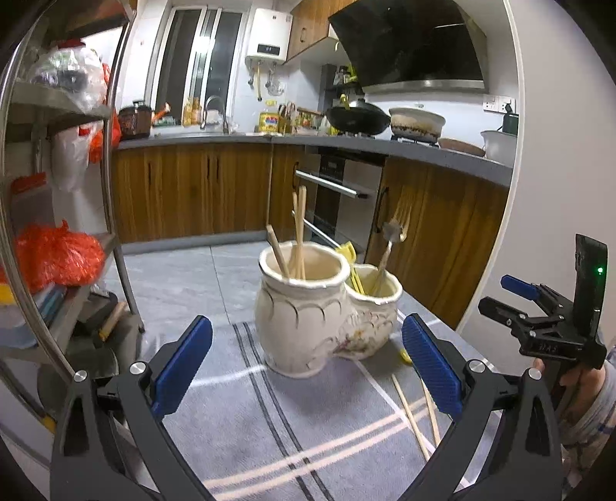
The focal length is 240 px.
I want the depth gap: how far behind the wok at pixel 357,117 is the grey tiled floor at pixel 184,278? Reply in plain English.
Taking the wok at pixel 357,117 as the reference, the grey tiled floor at pixel 184,278 is farther away by 23.3 cm.
camera to the grey countertop at pixel 216,137 distance pls
Reply in plain English.
The z-distance from the camera to the grey countertop at pixel 216,137 is 129.6 cm.
The spot at pixel 196,409: more than 9.9 cm from the lens or not? Return a boolean.
true
is the spot at pixel 213,301 closer than 54 cm to the camera
Return a boolean.
false
Report the depth value at the spot at pixel 254,366. Reply in plain English.
In this image, the depth of the spot at pixel 254,366 is roughly 24.9 cm.
How far is the spot at pixel 494,163 from me, looking through this camera? Reply in plain English.
The depth of the spot at pixel 494,163 is 33.3 cm.
The wok at pixel 357,117 and the spot at pixel 411,168: distance? Reply in plain English.
A string stretched from the wok at pixel 357,117 to the spot at pixel 411,168 would measure 62.0 cm.
